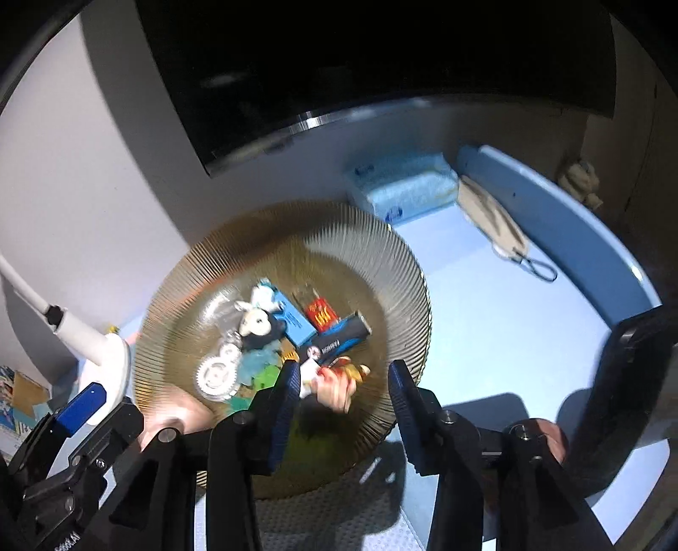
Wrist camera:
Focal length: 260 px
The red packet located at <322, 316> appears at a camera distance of 246 millimetres.
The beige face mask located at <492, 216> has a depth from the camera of 294 millimetres.
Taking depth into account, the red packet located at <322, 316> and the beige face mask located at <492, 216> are 256 millimetres apart.
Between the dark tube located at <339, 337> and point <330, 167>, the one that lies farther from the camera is point <330, 167>.
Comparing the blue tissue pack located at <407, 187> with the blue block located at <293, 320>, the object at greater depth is the blue tissue pack.
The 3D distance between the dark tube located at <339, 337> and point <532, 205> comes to 288 millimetres.
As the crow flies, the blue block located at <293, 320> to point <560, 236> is 327 millimetres.
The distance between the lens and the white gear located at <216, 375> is 222 millimetres.
